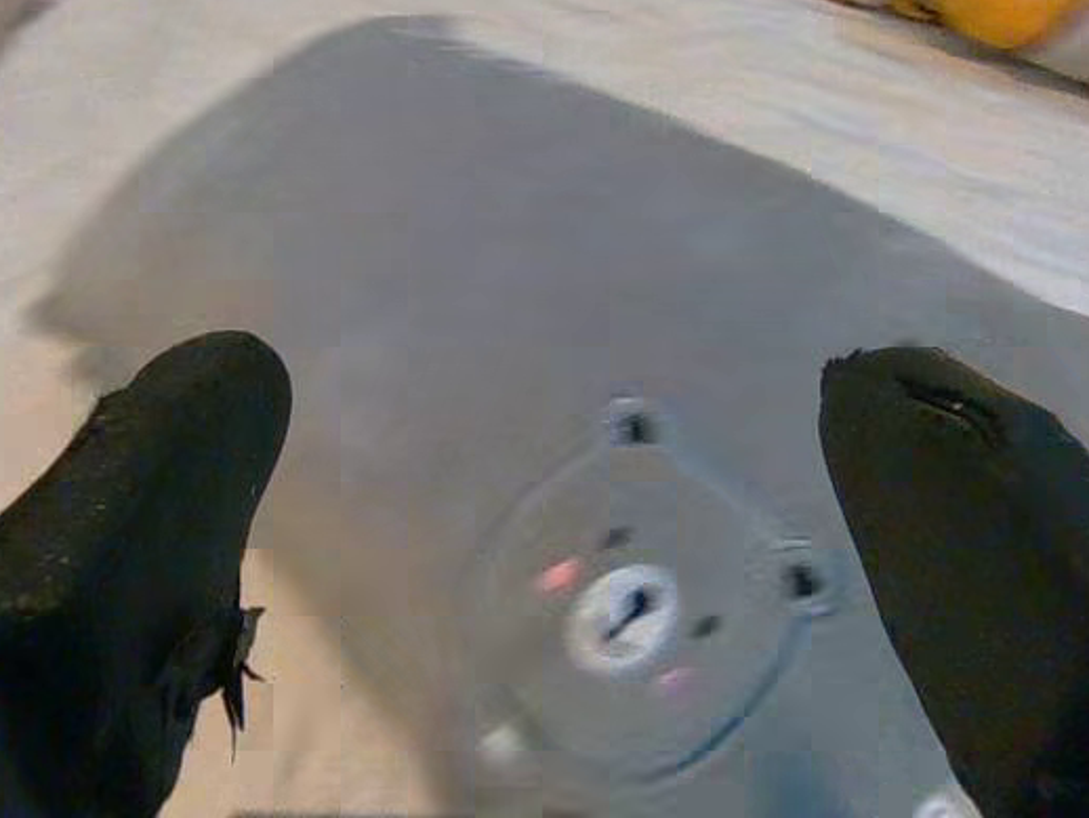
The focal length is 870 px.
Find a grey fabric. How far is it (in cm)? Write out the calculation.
Position in the image: (478, 249)
Endpoints: (426, 743), (718, 144)
Apparent size = sqrt((718 - 426)**2 + (743 - 144)**2) = 666 px
Real size ~ 22.1 cm
Distance = focal length * real size / apparent size = 870 * 22.1 / 666 = 28.9 cm
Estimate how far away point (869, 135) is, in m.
0.538
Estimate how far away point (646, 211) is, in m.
0.287
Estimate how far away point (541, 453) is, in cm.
23.6
